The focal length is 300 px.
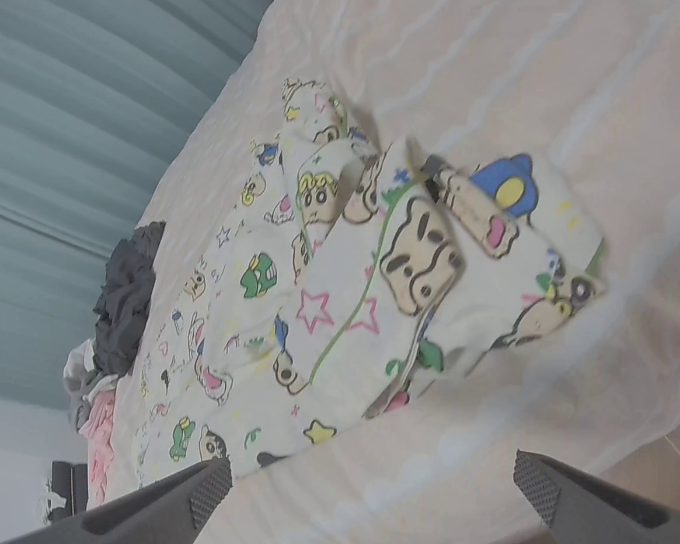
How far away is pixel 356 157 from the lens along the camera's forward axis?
0.200m

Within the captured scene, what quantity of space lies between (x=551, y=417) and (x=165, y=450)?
34.7cm

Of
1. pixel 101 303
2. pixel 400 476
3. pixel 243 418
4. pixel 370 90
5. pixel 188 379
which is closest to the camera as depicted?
pixel 400 476

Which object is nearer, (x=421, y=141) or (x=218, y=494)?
(x=218, y=494)

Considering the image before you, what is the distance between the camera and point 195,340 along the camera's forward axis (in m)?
0.369

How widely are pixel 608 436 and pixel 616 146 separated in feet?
0.504

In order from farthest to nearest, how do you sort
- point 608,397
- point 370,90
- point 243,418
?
1. point 370,90
2. point 243,418
3. point 608,397

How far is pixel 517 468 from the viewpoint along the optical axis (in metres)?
0.078

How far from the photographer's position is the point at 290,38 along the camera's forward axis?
1.629 feet

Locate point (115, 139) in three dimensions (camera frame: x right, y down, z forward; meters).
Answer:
(-1.103, -0.675, 1.255)

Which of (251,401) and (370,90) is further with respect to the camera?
(370,90)

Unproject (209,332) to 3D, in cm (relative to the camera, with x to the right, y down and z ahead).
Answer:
(-14.0, 6.2, 30.4)

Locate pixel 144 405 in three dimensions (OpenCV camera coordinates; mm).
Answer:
(-351, 223, 451)

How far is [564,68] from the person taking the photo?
0.511 feet

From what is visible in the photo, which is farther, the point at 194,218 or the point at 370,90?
the point at 194,218

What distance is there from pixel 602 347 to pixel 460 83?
0.222 metres

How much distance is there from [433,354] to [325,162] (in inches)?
5.72

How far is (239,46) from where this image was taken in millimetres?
1296

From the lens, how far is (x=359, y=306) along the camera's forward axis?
6.13 inches

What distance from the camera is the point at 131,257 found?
2.255ft

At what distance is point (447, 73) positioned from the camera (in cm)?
23.2

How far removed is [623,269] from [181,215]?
761mm

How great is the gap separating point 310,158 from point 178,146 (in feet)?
5.118
